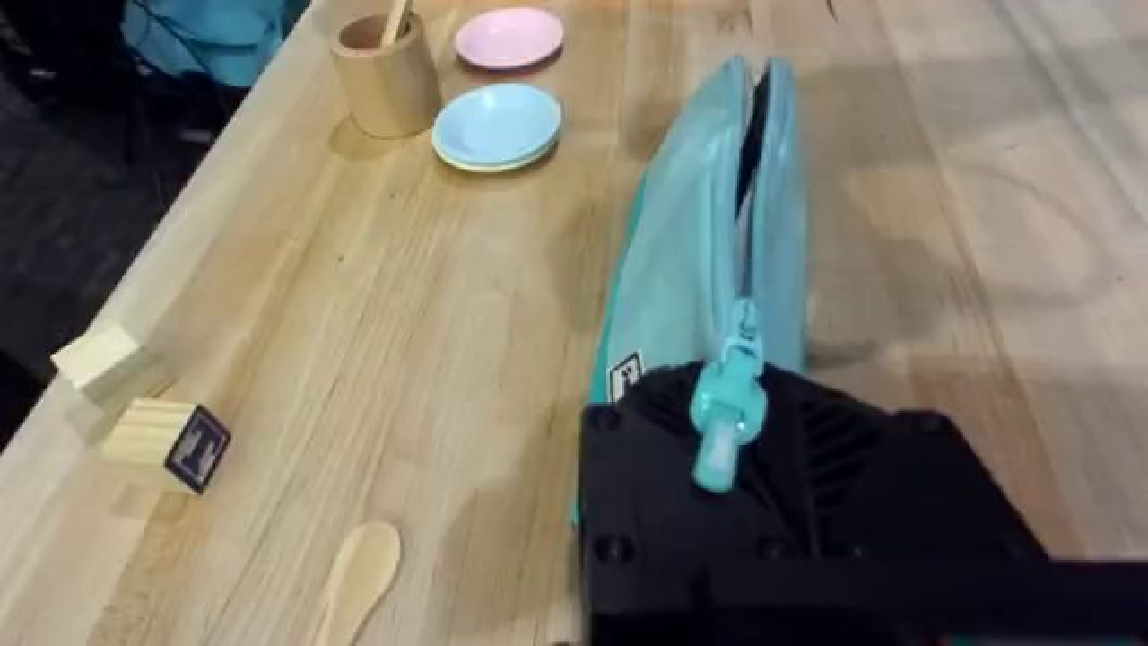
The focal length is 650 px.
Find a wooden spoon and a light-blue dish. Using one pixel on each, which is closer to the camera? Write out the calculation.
Wooden spoon: at (365, 567), depth ≈ 25.0 cm
Light-blue dish: at (499, 122), depth ≈ 40.9 cm
Depths: 25.0 < 40.9
Closer: wooden spoon
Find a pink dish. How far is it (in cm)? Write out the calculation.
Location: (508, 38)
Edges: (456, 38), (562, 38)
Apparent span = 562 - 456 = 106 px
Physical span ≈ 7.7 cm
Distance from the camera = focal length · physical span / apparent span = 650 · 7.7 / 106 = 47.2 cm
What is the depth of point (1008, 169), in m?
0.364
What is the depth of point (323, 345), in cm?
32.2
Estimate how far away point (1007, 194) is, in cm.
35.3
